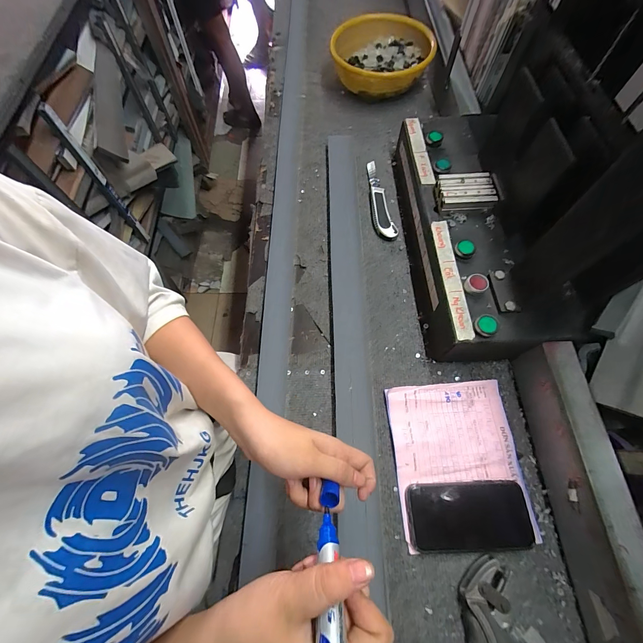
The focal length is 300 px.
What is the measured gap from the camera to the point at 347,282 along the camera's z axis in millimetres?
505

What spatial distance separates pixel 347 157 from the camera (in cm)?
62.9

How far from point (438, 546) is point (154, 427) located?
1.158 feet

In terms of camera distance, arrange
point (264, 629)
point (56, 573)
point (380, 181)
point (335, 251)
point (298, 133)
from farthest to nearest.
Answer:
1. point (298, 133)
2. point (380, 181)
3. point (335, 251)
4. point (264, 629)
5. point (56, 573)

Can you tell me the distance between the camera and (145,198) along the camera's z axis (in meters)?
1.120

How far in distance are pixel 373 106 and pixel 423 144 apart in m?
0.259

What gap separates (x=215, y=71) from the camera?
195.2cm

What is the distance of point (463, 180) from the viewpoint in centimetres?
44.7

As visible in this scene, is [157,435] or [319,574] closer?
[319,574]

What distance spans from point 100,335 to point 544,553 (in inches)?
20.43

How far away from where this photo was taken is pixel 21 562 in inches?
6.00

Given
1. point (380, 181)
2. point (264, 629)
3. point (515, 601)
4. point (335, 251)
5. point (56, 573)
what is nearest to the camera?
point (56, 573)

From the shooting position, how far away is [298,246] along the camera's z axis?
1.781ft

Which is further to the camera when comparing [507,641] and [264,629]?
[507,641]

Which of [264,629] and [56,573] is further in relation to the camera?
[264,629]

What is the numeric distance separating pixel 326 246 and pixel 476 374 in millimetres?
324

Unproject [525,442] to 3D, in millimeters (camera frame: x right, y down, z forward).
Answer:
(280, 165, 405)

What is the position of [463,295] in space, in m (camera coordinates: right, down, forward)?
(0.194, -0.036, 0.404)

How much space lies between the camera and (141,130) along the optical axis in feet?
3.594

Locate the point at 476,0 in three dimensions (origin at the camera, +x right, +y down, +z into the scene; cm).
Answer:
(28.6, -59.2, 54.5)

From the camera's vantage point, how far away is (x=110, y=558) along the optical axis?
0.606 feet

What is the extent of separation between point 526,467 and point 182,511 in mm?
416

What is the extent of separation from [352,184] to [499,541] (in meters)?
0.614
